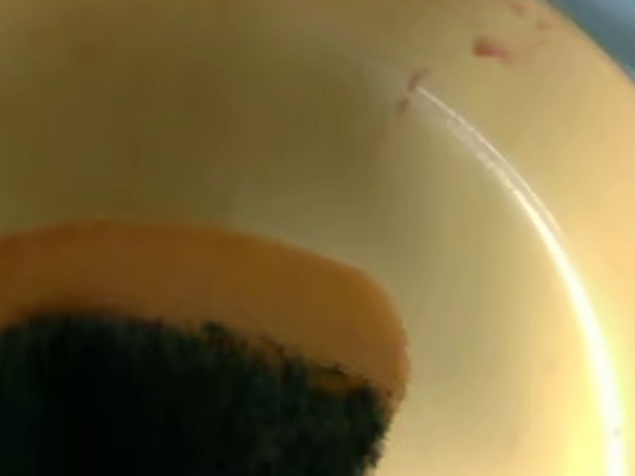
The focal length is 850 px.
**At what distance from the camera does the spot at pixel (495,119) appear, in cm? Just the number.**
12.0

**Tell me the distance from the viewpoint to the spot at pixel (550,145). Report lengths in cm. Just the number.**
12.1

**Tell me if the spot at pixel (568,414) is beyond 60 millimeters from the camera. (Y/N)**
Y

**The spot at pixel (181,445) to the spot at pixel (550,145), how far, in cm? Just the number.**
7.7

